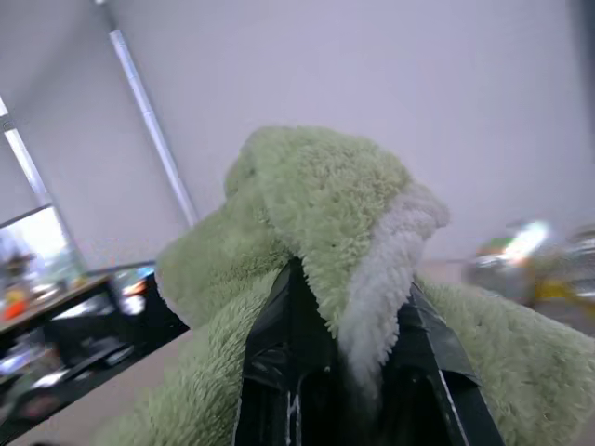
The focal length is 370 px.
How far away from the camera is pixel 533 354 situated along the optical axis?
8.0 centimetres

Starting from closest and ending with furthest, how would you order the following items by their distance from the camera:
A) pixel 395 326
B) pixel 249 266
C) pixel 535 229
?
pixel 395 326 → pixel 249 266 → pixel 535 229

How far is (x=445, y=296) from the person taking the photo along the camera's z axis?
86 millimetres

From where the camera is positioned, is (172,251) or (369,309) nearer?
(369,309)

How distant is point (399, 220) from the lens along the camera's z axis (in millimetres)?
76

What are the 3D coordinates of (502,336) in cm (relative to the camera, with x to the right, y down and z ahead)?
(4.7, 2.5, 8.1)

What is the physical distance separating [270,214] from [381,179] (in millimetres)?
27

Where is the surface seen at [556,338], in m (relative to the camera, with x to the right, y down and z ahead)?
(0.059, 0.026, 0.081)

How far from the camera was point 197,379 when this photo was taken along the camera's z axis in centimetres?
7.2

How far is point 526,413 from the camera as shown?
0.076m

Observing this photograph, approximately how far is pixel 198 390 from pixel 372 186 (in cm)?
5.4

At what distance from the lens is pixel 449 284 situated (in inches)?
3.61

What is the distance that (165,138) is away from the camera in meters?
1.172

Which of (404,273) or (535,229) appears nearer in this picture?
(404,273)

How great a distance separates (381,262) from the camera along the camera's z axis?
0.066m

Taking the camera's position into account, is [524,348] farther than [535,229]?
No

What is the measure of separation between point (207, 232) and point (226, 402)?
0.213 feet

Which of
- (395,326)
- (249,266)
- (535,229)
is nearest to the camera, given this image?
(395,326)

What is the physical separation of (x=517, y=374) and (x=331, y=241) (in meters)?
0.051

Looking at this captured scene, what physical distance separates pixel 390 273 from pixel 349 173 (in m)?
0.025

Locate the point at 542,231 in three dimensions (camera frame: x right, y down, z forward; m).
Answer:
(0.255, 0.009, 0.372)

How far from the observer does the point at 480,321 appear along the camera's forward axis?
8.4 cm
